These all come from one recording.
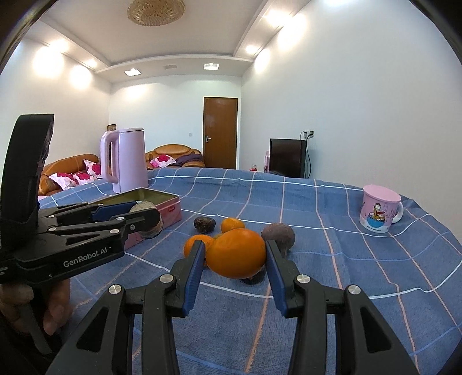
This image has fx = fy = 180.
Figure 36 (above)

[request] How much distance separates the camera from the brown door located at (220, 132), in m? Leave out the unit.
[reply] 4.30
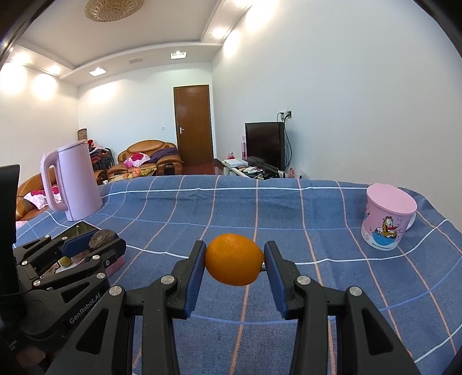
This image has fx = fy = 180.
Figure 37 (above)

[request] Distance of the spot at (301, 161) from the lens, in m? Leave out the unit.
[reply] 1.49
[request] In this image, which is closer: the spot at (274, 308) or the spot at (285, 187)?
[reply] spot at (274, 308)
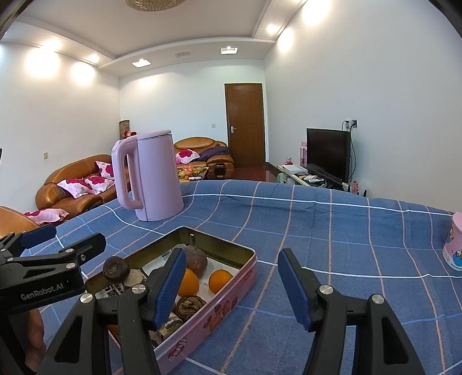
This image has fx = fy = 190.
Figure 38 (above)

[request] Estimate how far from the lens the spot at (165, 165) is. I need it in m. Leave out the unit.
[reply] 0.43
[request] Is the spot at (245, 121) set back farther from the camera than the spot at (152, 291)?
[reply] yes
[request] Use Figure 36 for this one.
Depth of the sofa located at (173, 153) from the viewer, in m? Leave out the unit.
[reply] 3.78
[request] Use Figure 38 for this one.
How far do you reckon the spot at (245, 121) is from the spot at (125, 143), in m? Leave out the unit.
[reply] 4.15
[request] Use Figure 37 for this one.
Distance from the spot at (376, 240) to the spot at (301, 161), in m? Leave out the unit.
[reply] 1.37
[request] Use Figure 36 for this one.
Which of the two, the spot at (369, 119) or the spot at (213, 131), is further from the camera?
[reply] spot at (213, 131)
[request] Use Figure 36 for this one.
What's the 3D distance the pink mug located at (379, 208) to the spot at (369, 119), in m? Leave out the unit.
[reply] 1.04
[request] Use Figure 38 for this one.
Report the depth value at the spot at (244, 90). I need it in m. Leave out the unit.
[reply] 4.00
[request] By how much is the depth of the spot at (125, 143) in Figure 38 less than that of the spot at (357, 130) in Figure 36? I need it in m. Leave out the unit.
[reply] 0.65
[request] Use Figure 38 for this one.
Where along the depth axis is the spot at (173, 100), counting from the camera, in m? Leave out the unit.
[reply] 3.91
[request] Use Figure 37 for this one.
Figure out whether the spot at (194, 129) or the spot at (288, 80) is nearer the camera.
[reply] spot at (288, 80)
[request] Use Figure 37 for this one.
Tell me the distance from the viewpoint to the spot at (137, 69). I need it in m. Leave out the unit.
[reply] 3.25
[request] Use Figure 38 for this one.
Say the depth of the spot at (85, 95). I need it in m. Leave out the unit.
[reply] 2.49
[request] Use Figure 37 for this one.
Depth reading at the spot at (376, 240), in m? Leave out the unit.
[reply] 0.21
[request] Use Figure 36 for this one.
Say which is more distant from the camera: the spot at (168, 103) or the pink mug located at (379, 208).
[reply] spot at (168, 103)
